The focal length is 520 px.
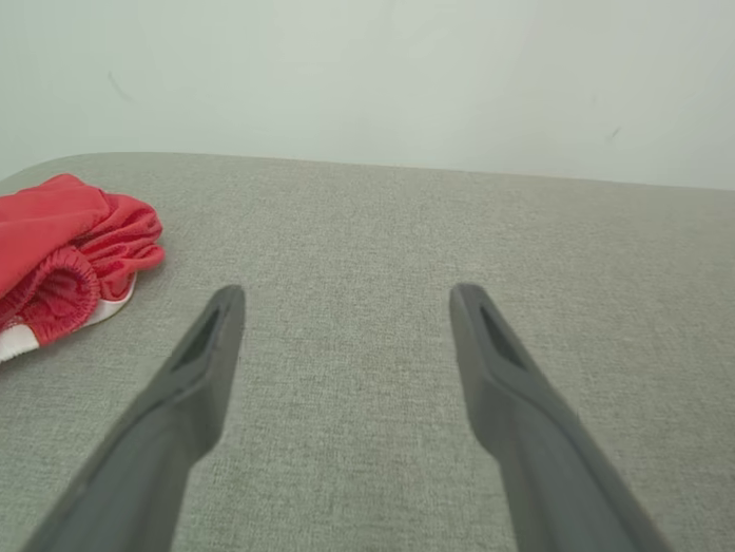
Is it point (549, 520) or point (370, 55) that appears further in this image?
point (370, 55)

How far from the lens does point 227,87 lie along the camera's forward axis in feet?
1.933

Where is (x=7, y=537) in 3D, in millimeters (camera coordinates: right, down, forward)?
(-129, 94, 170)

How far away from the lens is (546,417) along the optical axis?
0.078m

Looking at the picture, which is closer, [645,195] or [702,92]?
[645,195]

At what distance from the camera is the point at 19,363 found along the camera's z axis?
0.230 metres

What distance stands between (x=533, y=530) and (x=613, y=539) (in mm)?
11

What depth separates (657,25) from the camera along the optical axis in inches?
21.64

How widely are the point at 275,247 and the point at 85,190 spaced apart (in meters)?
0.118

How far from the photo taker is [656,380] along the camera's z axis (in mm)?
241

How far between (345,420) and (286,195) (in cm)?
21.7

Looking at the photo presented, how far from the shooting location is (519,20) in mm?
550

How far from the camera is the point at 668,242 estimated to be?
0.350 m

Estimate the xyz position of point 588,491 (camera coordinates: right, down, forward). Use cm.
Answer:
(2.9, 2.8, 6.7)

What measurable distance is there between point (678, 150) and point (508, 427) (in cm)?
65.9

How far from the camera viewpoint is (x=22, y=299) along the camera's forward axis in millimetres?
226

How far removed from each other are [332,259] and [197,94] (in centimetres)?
39.5

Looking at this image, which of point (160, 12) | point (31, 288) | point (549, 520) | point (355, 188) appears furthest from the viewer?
point (160, 12)

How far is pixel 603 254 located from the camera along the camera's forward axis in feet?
1.076

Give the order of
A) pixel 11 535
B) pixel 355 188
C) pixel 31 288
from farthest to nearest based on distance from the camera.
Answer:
pixel 355 188
pixel 31 288
pixel 11 535

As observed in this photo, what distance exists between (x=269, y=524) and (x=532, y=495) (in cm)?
13.7

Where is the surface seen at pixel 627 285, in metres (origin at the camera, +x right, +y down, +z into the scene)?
(0.150, 0.006, 0.300)

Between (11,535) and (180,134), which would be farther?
(180,134)
